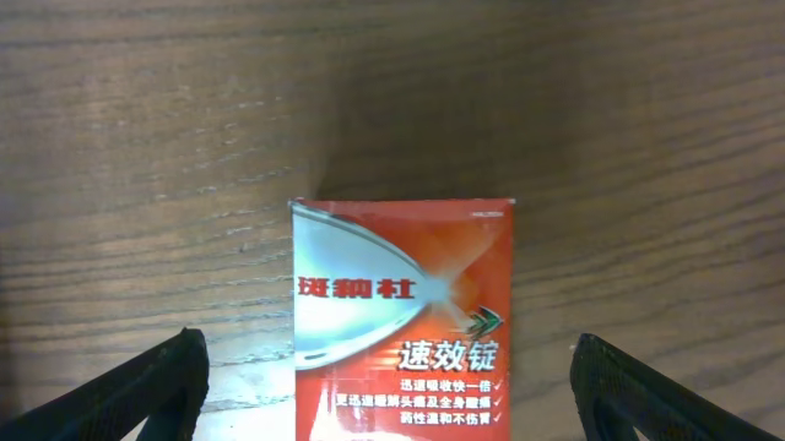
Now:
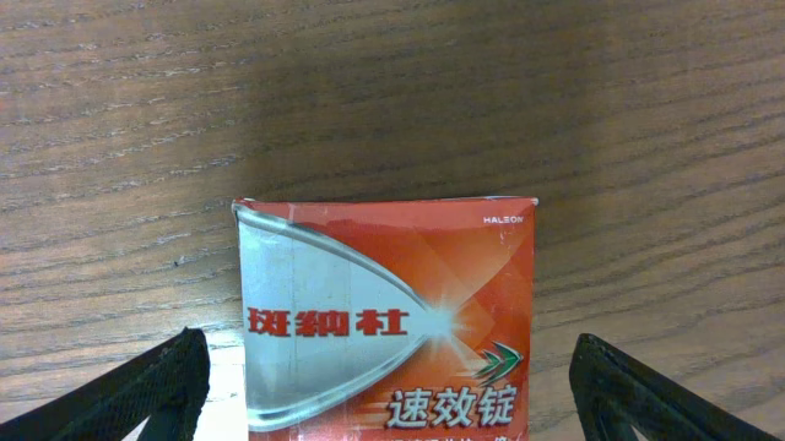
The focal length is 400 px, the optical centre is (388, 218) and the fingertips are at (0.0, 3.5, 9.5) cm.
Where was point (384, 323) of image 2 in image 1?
[397, 289]
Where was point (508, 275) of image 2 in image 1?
[491, 255]
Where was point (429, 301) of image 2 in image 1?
[431, 274]
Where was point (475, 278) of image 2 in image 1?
[465, 258]
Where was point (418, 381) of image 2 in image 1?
[422, 334]
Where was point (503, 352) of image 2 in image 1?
[487, 314]
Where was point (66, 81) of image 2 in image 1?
[168, 113]
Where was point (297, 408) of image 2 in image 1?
[332, 351]
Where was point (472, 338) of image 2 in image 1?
[463, 303]
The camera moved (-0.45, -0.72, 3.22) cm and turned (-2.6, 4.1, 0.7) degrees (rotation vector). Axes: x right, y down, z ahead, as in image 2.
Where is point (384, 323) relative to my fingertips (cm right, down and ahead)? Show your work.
Match in image 1: (397, 289)
Lens distortion: small
With the camera's turn undone = (397, 289) rotated by (2.6, -4.1, -0.7) degrees = (369, 271)
Shift in y = 271 - 323 = -52 px
Pixels from centre = 271 - 218 = 53 px
Depth = (focal length × move down - pixels from centre × move ahead) / shift = (400 × (-0.72) - 53 × 3.22) / (-52) = (-288 - 170.66) / (-52) = -458.66 / (-52) = 8.8 cm
Right of the camera = (x - centre x) × depth / focal length = (384 - 388) × 8.8 / 400 = -0.1 cm
Down from the camera = (y - centre y) × depth / focal length = (323 - 218) × 8.8 / 400 = 2.3 cm
Offset = (right, down, depth) - fingertips = (-0.1, 2.3, 8.8) - (0.0, 3.5, 9.5) = (-0.1, -1.2, -0.7) cm
Between the fingers? maybe
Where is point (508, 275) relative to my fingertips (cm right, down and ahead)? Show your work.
Match in image 1: (491, 255)
Lens distortion: small
With the camera's turn undone = (491, 255) rotated by (2.6, -4.1, -0.7) degrees = (461, 235)
Shift in x = 461 - 508 = -47 px
Pixels from centre = 461 - 388 = 73 px
Depth = (focal length × move right - pixels from centre × move ahead) / shift = (400 × (-0.45) - 73 × 3.22) / (-47) = (-180 - 235.06) / (-47) = -415.06 / (-47) = 8.8 cm
Right of the camera = (x - centre x) × depth / focal length = (508 - 388) × 8.8 / 400 = 2.6 cm
Down from the camera = (y - centre y) × depth / focal length = (275 - 218) × 8.8 / 400 = 1.3 cm
Offset = (right, down, depth) - fingertips = (2.6, 1.3, 8.8) - (0.0, 3.5, 9.5) = (2.6, -2.2, -0.7) cm
Between the fingers? no
